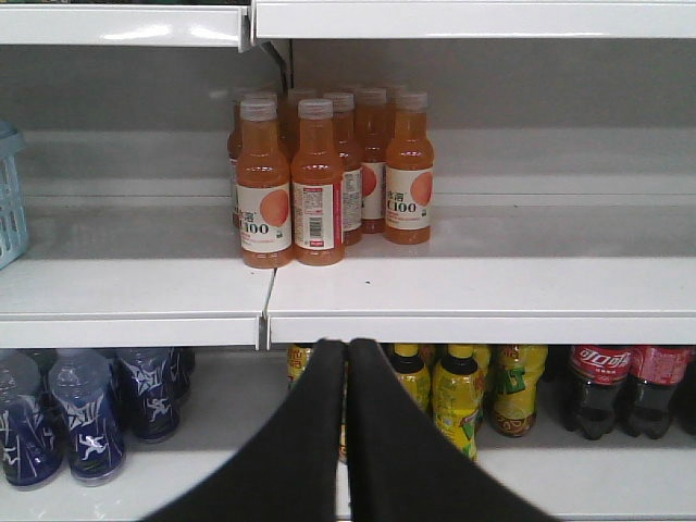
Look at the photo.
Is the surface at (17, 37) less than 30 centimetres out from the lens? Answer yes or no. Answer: no
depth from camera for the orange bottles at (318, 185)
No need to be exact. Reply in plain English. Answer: About 63 centimetres from the camera.
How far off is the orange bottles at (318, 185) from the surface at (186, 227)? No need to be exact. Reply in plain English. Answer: That's roughly 26 centimetres.
